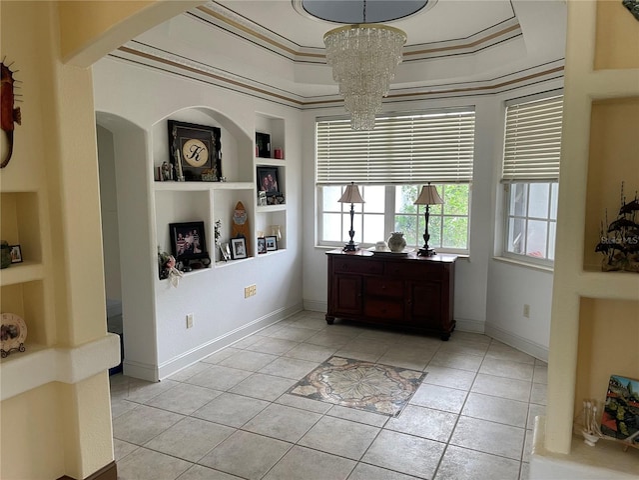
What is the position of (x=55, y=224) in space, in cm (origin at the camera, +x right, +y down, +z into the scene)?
(-126, -7, 222)

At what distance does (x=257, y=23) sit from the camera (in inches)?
151

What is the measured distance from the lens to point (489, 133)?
187 inches

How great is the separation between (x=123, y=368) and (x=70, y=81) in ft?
8.46

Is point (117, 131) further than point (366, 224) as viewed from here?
No

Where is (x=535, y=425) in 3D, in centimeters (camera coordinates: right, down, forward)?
(73, 62, 156)

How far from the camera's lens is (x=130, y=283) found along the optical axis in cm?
381

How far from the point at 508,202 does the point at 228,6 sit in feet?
10.5

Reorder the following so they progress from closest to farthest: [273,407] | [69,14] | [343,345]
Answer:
[69,14], [273,407], [343,345]

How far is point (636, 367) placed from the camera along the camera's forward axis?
1346 millimetres

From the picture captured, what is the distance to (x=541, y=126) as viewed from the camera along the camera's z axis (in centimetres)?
425

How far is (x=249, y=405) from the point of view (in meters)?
3.38

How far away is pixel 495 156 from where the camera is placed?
15.5ft

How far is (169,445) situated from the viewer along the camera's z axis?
2.87 m

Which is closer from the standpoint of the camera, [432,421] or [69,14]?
[69,14]

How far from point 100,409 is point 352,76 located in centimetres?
266

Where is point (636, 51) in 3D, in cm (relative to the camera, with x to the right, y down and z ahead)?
(86, -51, 126)

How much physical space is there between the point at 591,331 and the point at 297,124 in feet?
15.3

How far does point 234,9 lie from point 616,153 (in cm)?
306

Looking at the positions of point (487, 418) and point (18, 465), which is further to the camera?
point (487, 418)

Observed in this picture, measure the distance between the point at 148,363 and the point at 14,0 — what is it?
107 inches

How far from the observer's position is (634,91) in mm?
1228

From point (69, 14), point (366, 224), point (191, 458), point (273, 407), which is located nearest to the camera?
point (69, 14)
